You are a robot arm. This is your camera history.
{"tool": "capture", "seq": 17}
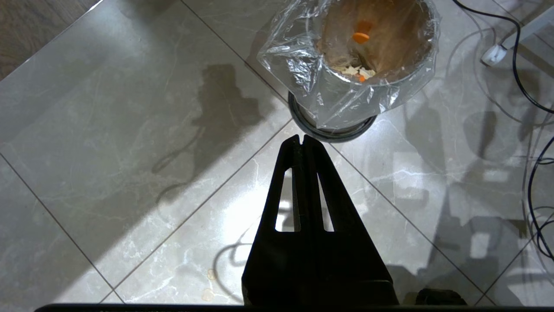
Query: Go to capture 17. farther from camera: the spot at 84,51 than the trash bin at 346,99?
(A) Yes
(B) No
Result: A
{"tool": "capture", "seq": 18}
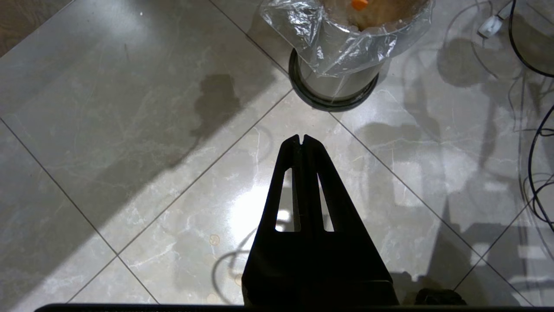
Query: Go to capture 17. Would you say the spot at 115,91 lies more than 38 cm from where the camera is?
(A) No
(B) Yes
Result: B
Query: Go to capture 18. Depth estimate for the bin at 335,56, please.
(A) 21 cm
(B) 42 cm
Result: B
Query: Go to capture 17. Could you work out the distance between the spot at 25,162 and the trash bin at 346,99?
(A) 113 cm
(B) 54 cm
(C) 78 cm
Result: C
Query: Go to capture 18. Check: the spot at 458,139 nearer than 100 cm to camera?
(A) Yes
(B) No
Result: A
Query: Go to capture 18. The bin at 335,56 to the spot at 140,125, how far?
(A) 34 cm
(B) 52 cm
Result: B
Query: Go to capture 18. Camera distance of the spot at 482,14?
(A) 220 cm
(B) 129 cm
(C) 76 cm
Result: C
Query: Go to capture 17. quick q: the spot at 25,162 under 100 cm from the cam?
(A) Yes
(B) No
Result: A
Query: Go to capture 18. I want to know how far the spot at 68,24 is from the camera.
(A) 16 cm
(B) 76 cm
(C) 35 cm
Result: B
